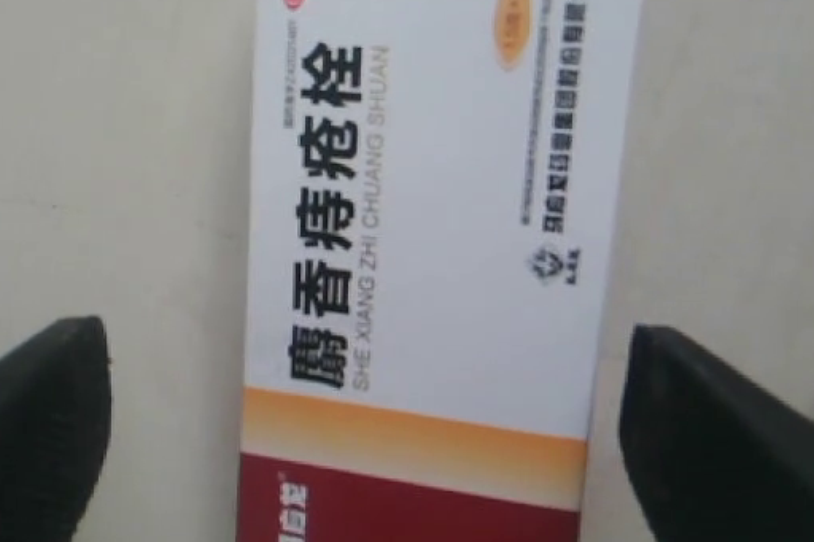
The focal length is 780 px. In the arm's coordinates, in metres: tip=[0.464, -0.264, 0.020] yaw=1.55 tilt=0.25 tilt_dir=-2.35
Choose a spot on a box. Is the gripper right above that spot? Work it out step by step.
Box: at (445, 37)
Going straight down, the gripper lands at: (387, 355)
Offset right in the picture ≈ 0.009 m
Offset up in the picture ≈ 0.051 m
Picture right, in the arm's axes = (cos(yaw), sin(yaw)) = (cos(1.55), sin(1.55)) = (0.021, 1.000)
Picture up, in the arm's axes = (-sin(yaw), cos(yaw)) = (-1.000, 0.021)
Move = offset right * picture right + offset up * picture up = 0.009 * (0.021, 1.000) + 0.051 * (-1.000, 0.021) = (-0.051, 0.010) m
Target = tip + move = (0.464, -0.264) + (-0.051, 0.010) = (0.413, -0.254) m
Length of the move = sqrt((-0.051)^2 + 0.010^2) = 0.052 m
Lined up (within 0.02 m)? 0.052 >= 0.02, so no
